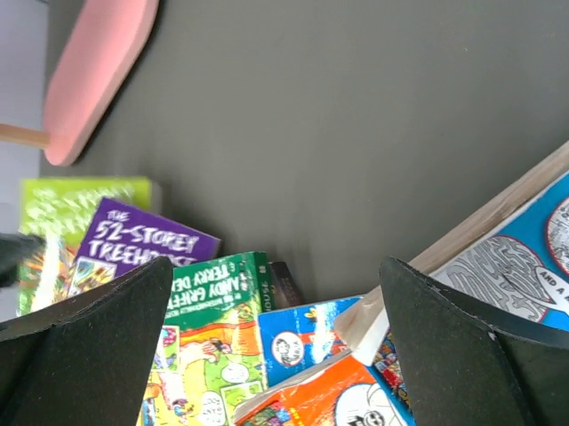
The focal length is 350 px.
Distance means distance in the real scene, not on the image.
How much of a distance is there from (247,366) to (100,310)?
0.20 metres

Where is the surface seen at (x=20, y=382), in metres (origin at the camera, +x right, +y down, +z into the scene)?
(-0.047, 0.030, 0.062)

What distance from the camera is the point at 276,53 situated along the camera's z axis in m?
0.32

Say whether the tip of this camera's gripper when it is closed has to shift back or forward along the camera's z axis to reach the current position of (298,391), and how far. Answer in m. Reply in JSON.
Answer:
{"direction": "forward", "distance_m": 0.052}

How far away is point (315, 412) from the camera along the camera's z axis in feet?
0.66

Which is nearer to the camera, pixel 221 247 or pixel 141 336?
pixel 141 336

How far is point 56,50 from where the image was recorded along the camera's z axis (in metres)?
0.71

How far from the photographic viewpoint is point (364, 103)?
26.3 centimetres

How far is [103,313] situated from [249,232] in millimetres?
242

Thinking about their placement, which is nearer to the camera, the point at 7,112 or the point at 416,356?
the point at 416,356

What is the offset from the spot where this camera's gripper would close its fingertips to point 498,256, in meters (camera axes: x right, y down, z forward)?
(0.100, -0.002, 0.006)

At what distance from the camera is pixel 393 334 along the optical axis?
0.13 m

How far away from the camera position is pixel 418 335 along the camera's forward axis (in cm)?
10.8

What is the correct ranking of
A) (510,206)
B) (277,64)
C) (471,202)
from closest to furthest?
(510,206) → (471,202) → (277,64)

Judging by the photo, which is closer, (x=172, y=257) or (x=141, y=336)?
(x=141, y=336)

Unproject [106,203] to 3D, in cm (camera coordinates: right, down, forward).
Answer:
(-17.2, -1.2, 33.4)

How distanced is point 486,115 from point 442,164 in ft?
0.12

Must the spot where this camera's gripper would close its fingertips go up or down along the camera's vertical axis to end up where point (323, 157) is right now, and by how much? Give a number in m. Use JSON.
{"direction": "up", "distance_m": 0.068}

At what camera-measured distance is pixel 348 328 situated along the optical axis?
168 mm

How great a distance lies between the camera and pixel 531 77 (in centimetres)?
19.7

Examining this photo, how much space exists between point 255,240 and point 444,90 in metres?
0.20

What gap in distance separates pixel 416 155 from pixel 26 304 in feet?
1.26

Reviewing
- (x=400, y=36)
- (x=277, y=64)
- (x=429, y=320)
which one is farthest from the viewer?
(x=277, y=64)

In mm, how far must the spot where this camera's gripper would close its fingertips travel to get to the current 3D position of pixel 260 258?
136

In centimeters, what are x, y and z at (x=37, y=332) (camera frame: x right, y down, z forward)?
(-5.0, 2.4, 7.0)

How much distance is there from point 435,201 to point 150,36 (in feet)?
1.44

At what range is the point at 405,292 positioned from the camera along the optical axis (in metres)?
0.12
